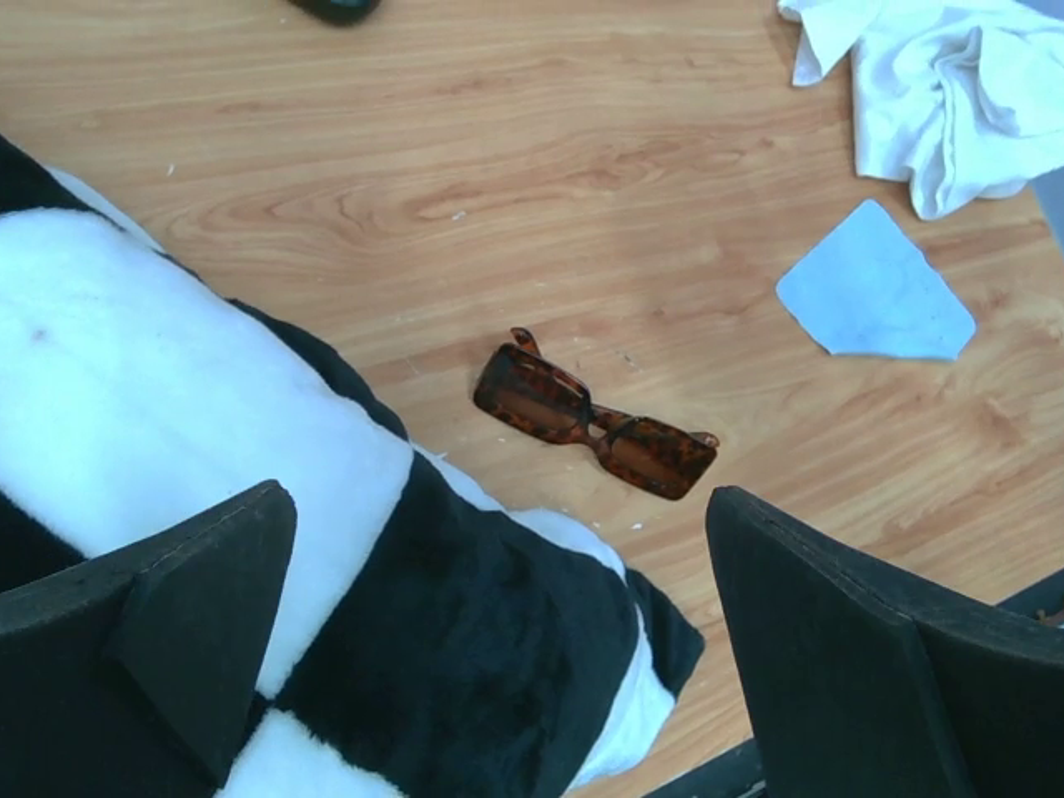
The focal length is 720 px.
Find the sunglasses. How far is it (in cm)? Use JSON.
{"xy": [594, 434], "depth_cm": 41.9}
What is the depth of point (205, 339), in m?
0.224
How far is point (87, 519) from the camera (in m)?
0.177
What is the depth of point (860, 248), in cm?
54.2
